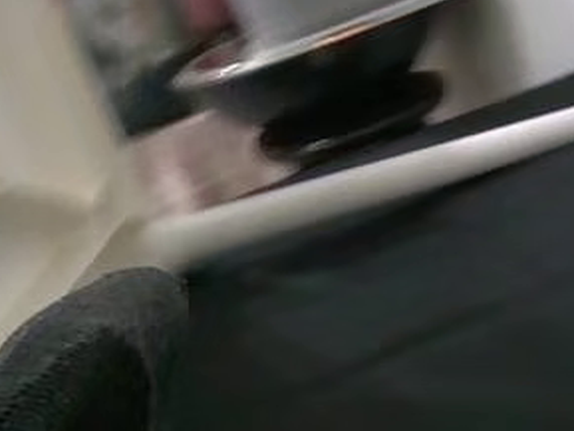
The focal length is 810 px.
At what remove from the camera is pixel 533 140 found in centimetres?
65.9

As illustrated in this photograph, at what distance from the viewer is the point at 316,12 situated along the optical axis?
0.972 metres

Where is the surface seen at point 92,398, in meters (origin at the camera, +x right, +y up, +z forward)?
(-0.018, -0.017, 0.076)

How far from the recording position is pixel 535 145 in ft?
2.162

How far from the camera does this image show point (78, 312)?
0.083m

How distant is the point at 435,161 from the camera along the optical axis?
0.666 meters

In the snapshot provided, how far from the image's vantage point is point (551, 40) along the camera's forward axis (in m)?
0.788

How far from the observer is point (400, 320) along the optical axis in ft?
1.560

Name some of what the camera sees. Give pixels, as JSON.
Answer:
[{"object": "loose white leg", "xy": [398, 177]}]

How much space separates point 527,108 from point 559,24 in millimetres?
88

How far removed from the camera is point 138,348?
85 millimetres

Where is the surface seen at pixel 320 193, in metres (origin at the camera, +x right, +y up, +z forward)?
(0.029, 0.018, 0.675)
